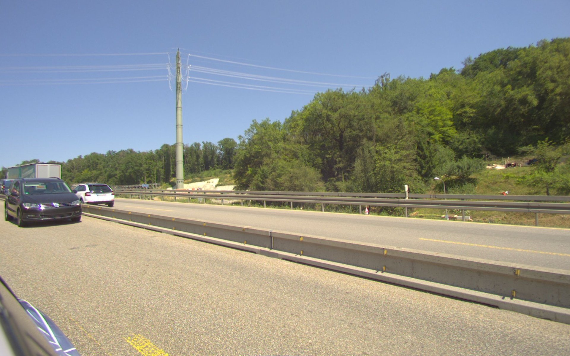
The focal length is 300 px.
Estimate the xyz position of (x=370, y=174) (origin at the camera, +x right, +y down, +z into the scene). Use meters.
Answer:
(14.66, -0.38, 48.36)

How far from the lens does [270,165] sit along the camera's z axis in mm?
70926

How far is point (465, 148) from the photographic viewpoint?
5847 centimetres

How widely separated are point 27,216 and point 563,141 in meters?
70.6

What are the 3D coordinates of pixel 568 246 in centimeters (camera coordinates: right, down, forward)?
(609, 143, 627)

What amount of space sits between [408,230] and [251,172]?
70.9m

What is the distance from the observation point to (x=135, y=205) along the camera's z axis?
817 inches

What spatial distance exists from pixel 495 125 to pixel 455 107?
830cm

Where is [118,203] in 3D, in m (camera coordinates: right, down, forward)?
(-9.29, 1.49, 16.91)

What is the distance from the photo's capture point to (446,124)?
60289 millimetres

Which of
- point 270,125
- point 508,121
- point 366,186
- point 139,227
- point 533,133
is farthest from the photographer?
point 270,125

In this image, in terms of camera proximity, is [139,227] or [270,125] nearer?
[139,227]

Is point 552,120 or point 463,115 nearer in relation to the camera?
point 552,120

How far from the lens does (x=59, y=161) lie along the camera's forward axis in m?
36.9

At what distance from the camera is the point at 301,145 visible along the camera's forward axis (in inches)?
2814

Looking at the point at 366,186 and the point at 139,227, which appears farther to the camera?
the point at 366,186

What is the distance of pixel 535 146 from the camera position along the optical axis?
51634 mm

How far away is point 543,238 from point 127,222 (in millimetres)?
11942

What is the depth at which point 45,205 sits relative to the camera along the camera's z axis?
11.1 meters

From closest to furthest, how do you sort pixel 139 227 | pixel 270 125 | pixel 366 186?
pixel 139 227, pixel 366 186, pixel 270 125

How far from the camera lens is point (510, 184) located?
44972mm

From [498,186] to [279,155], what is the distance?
46.5m

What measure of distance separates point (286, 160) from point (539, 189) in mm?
46102
